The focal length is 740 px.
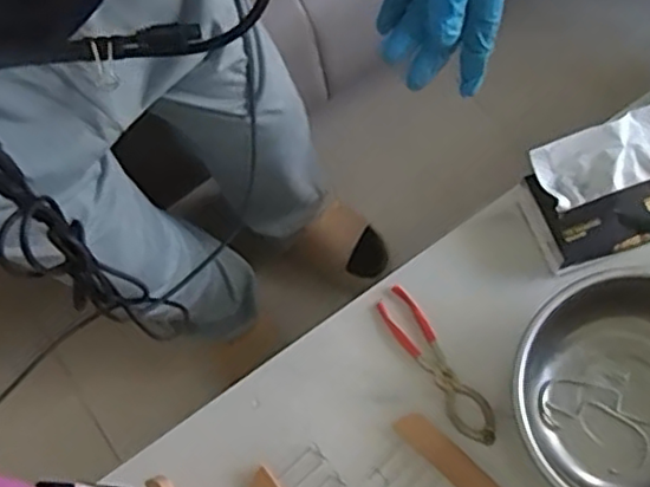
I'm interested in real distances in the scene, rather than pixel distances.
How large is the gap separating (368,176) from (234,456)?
692 mm

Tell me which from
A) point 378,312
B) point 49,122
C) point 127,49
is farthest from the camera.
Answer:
point 378,312

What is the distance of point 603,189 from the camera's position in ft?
2.339

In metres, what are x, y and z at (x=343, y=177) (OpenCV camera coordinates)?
(0.033, -0.114, 1.306)

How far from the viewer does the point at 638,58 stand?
1345 mm

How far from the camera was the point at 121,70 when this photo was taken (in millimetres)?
582

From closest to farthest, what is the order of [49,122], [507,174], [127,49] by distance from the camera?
1. [127,49]
2. [49,122]
3. [507,174]

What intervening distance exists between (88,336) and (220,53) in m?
0.719

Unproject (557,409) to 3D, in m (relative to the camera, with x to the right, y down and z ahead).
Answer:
(0.224, 0.160, 0.698)

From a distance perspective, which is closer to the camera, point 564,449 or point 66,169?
point 66,169

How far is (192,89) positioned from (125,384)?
2.180 ft

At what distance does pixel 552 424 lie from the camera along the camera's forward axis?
2.279 ft

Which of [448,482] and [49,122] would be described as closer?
[49,122]

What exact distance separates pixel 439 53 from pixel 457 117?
2.801ft

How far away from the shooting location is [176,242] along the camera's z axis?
2.724 ft

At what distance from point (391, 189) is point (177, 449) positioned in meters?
0.703

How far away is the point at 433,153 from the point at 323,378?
65.6cm

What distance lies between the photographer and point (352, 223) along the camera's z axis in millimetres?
1160

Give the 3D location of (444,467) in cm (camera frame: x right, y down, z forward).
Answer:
(11.4, 21.2, 69.0)

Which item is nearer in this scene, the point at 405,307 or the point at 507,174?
the point at 405,307

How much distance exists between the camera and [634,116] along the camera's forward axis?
2.399ft

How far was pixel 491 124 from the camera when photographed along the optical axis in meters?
1.261

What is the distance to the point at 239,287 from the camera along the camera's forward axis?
1.054 meters
